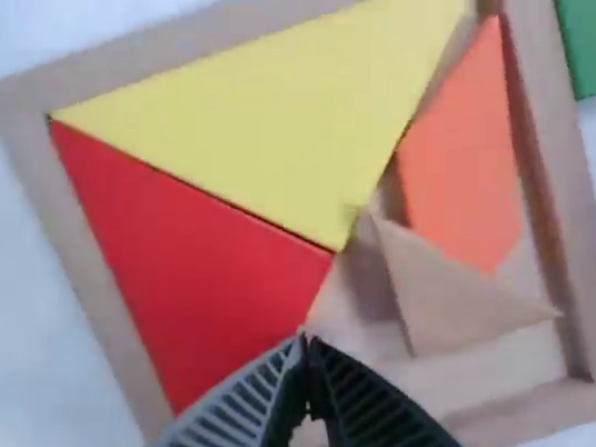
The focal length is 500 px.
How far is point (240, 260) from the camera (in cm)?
11.3
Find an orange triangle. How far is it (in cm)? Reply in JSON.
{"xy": [459, 162], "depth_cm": 11.1}
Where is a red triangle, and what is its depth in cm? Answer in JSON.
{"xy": [194, 275], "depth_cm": 11.4}
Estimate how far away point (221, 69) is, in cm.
10.3
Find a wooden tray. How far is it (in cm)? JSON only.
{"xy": [570, 218], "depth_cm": 11.6}
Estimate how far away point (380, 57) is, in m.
0.10
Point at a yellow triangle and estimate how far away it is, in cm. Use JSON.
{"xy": [271, 119], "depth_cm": 10.6}
